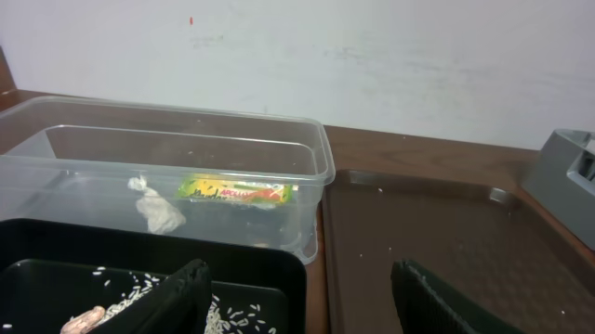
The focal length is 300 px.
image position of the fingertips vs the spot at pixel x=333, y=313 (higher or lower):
higher
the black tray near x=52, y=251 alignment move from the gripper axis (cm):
22.4 left / 11.5 down
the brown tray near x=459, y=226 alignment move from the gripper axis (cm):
20.5 right / 16.5 down
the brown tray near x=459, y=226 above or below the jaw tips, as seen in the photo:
above
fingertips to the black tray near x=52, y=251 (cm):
28.7
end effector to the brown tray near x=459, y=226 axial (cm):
24.3
